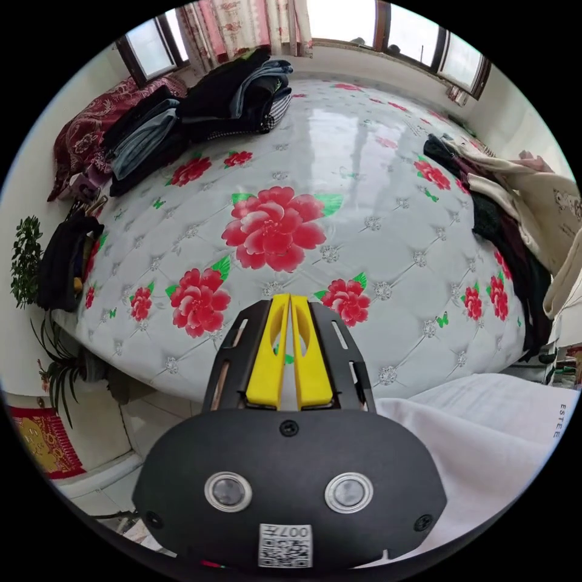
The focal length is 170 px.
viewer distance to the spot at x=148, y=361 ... 27.8 cm
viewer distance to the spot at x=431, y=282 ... 29.3 cm
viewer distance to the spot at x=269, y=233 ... 33.0 cm
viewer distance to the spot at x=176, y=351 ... 28.3 cm
